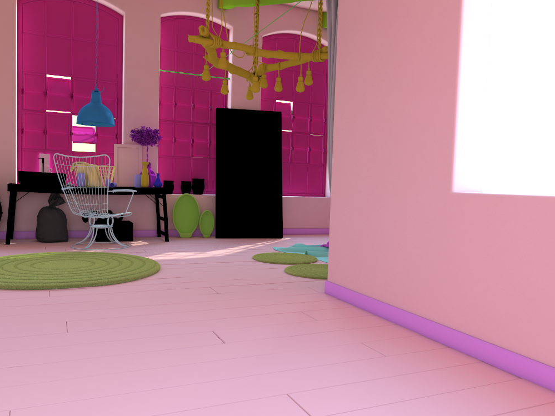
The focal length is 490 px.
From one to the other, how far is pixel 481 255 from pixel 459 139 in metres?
0.71

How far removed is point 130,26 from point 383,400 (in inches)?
285

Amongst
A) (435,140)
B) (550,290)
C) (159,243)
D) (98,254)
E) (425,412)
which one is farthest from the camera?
(159,243)

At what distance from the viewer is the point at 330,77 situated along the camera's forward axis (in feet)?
14.6

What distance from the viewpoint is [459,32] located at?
9.58 feet

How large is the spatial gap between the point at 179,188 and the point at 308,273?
408cm

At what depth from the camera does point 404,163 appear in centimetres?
336

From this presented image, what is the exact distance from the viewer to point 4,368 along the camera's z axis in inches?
94.2

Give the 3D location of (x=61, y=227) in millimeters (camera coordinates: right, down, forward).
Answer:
(-3077, 285, 7018)

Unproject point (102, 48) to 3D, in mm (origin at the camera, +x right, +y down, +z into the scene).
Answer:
(-2764, -2527, 7813)

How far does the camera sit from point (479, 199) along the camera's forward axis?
2764 millimetres

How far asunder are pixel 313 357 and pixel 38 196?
6.08 meters

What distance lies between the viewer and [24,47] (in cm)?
736

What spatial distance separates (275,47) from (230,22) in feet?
3.28

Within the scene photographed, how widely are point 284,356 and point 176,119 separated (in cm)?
637

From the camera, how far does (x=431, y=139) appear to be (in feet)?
10.2

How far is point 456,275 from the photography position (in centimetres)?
291

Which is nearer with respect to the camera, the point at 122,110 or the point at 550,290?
the point at 550,290

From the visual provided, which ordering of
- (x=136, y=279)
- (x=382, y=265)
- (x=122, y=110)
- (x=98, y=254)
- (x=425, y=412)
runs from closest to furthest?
(x=425, y=412), (x=382, y=265), (x=136, y=279), (x=98, y=254), (x=122, y=110)

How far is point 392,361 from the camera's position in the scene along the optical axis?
267 centimetres

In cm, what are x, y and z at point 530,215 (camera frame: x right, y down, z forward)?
(127, 4, 247)

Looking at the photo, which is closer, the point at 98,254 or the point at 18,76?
the point at 98,254
